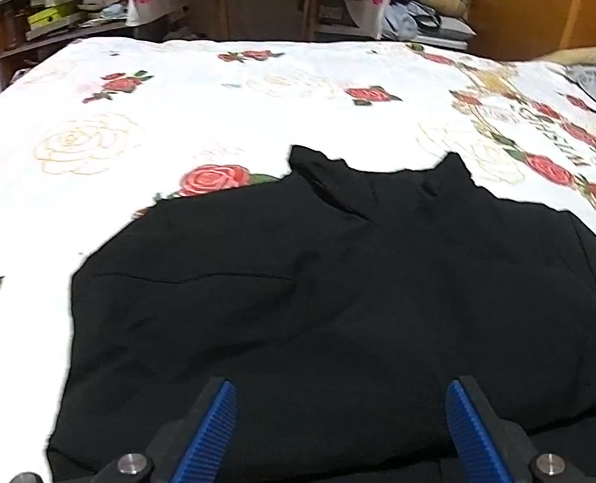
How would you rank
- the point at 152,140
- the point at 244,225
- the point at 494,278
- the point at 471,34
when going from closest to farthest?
the point at 494,278, the point at 244,225, the point at 152,140, the point at 471,34

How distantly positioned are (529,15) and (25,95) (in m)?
1.640

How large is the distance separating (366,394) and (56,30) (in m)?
1.786

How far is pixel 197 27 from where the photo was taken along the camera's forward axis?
1.487 meters

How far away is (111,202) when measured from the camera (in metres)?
0.433

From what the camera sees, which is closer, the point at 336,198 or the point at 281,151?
the point at 336,198

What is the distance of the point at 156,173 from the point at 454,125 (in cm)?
49.3

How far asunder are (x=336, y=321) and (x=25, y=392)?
0.250m

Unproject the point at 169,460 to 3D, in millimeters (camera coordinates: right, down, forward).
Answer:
(-29, 47, 75)

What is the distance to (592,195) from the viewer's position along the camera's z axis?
52.5 cm

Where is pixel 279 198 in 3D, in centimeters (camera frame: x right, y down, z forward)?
(-1.7, -3.9, 36.7)

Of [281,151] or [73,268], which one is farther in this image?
[281,151]

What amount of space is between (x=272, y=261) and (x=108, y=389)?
0.476 feet

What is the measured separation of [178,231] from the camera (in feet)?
1.036

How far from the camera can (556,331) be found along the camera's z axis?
24.2cm

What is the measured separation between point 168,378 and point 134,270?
0.276 ft

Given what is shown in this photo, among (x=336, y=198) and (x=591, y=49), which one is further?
(x=591, y=49)

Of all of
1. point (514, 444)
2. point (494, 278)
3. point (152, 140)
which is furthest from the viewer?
point (152, 140)

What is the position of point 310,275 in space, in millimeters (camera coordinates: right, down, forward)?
(9, 24, 289)

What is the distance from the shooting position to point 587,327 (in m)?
0.240

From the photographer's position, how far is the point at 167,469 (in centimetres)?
7.2

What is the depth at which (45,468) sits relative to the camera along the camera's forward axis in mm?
205

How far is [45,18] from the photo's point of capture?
1.214m
